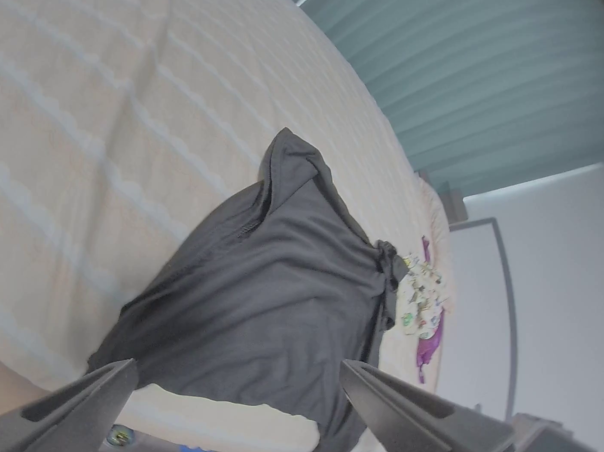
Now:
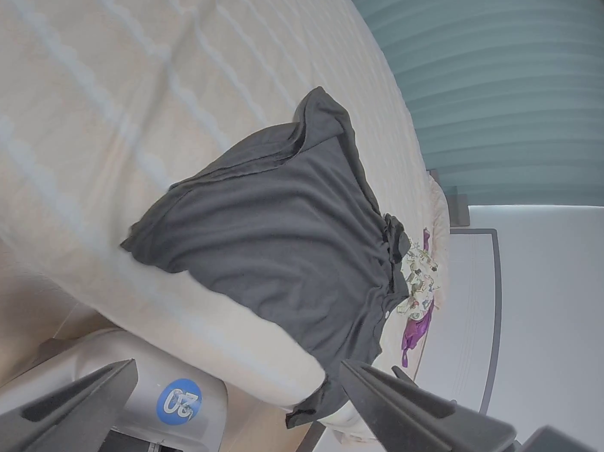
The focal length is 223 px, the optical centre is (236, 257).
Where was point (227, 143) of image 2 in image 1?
[182, 231]
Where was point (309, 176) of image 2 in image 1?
[283, 236]
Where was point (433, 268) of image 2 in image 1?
[437, 281]
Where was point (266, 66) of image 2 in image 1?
[220, 123]
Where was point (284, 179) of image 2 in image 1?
[253, 252]
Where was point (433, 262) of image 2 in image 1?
[436, 274]
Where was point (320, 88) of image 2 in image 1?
[285, 130]
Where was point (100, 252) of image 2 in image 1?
[70, 376]
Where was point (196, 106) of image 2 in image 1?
[142, 199]
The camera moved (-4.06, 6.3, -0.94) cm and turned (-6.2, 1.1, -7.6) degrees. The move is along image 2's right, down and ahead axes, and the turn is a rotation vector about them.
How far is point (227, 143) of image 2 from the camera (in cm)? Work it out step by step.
Same point in image 1: (182, 231)
Lens distortion: too large to triangulate
Estimated depth ≈ 21.1 cm
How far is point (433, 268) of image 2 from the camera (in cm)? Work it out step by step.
Same point in image 1: (437, 281)
Lens distortion: too large to triangulate
Estimated depth ≈ 59.8 cm
